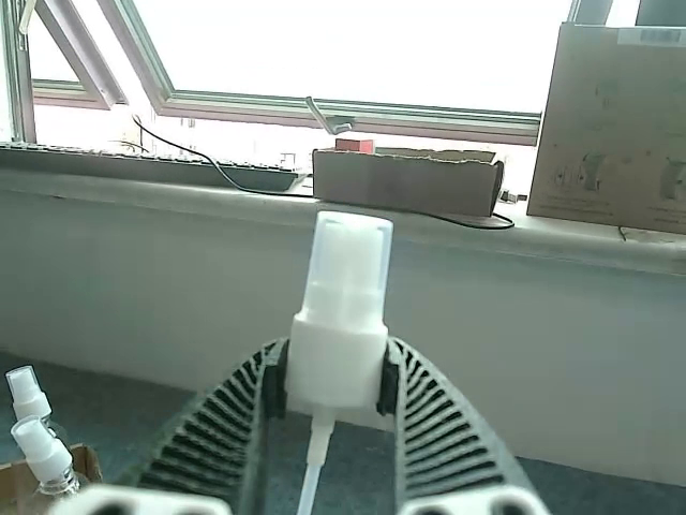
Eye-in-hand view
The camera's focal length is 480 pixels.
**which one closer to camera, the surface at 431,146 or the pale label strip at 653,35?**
the pale label strip at 653,35

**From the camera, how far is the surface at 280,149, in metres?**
around 0.955 m

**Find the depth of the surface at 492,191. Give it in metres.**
around 0.420 m

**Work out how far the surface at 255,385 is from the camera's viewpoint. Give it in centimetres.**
around 11.0 cm

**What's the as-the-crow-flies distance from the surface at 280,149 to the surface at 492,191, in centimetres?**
around 61.8 cm

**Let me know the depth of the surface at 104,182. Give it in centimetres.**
around 53.4 cm

